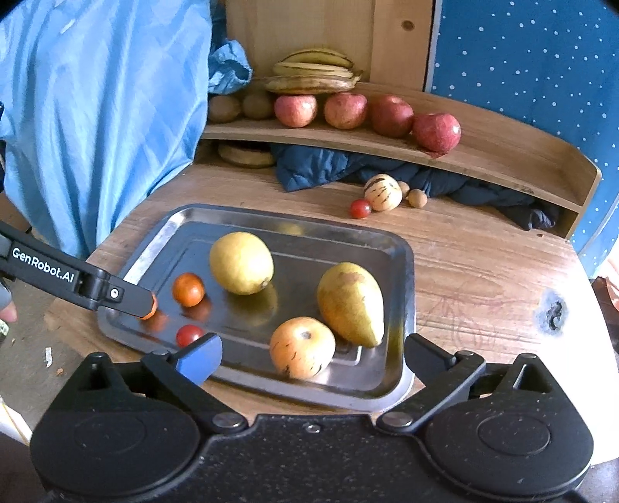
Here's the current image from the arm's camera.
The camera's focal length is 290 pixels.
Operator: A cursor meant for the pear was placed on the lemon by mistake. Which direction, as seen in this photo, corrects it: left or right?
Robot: right
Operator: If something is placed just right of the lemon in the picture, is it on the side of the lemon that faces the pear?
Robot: yes
